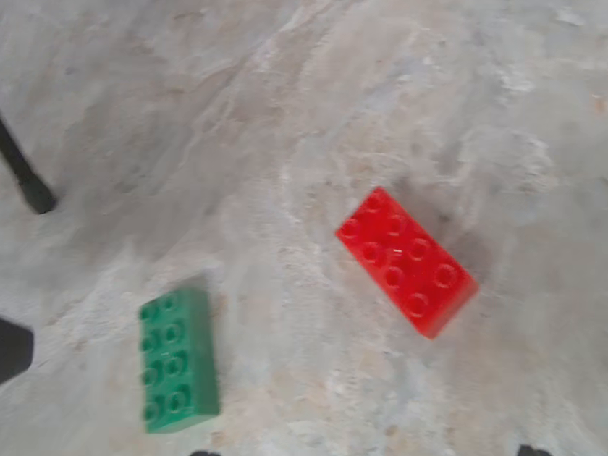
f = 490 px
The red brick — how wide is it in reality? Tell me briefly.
3.1 centimetres
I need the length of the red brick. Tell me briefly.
Around 6.5 centimetres, longest side.
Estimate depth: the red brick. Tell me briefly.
21.8 centimetres.
